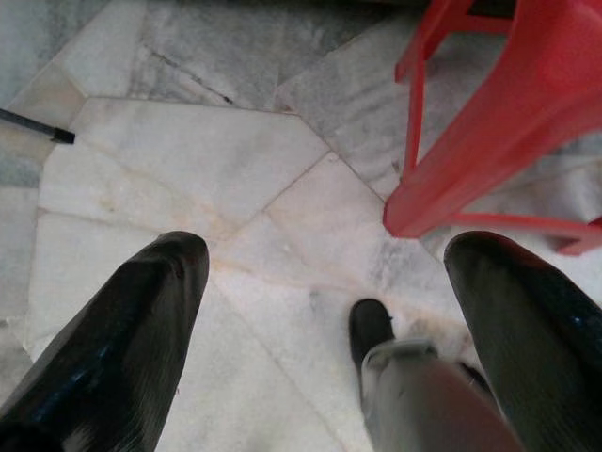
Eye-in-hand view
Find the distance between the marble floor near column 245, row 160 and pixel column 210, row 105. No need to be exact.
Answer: 128 mm
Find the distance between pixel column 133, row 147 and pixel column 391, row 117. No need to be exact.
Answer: 475 mm
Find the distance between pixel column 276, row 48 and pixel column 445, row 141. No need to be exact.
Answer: 440 mm
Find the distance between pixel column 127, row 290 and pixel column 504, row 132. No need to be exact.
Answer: 333 mm
